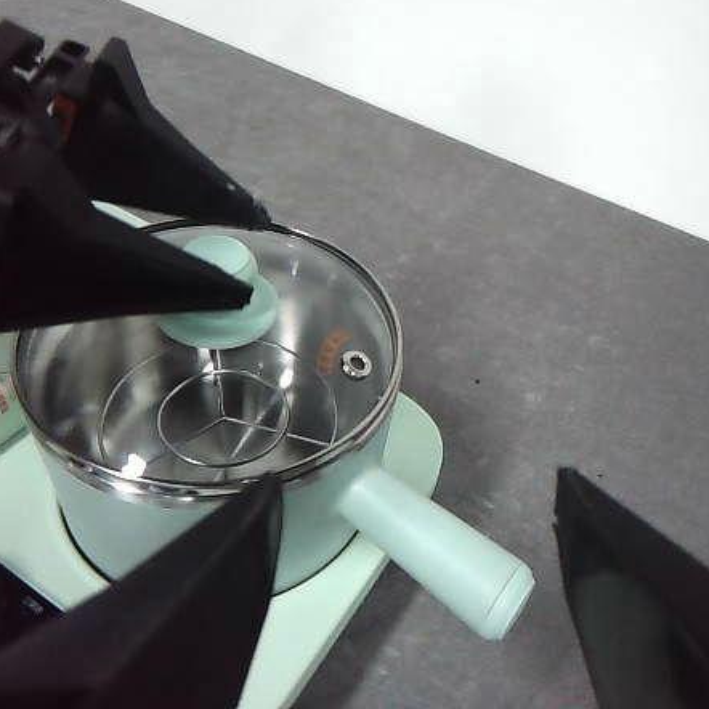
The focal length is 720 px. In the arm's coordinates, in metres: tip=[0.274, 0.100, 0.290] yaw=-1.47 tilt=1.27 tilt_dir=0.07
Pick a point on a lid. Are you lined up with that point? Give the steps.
Lid: pixel (153, 411)
Going straight down, the gripper lands: below the image
Error right in the image: about -0.102 m
Error up in the image: about 0.147 m
Image right, in the arm's axes = (cos(yaw), sin(yaw)) = (cos(-1.47), sin(-1.47)) = (0.101, -0.995)
Image up, in the arm's axes = (-sin(yaw), cos(yaw)) = (0.995, 0.101)
Move = error right * image right + error up * image up = -0.102 * (0.101, -0.995) + 0.147 * (0.995, 0.101) = (0.136, 0.116) m
Target = tip + move = (0.274, 0.100) + (0.136, 0.116) = (0.410, 0.216) m
Length of the move = sqrt(0.136^2 + 0.116^2) = 0.179 m
Lined up (within 0.02 m)? 0.179 >= 0.02, so no
